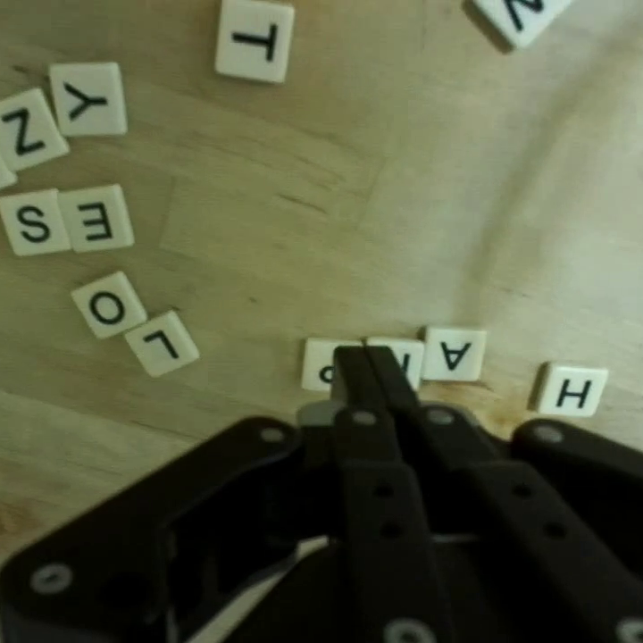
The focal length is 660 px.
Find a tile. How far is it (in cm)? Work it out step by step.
Pixel: (254, 32)
Endpoints: (218, 34), (290, 44)
Span in the image = √((290 - 218)² + (44 - 34)²) = 73 px
Real span ≈ 1.9 cm
Distance = focal length · real span / span in the image = 660 · 1.9 / 73 = 17.2 cm
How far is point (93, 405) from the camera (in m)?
0.234
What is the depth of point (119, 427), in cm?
23.8
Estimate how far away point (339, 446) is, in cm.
11.6
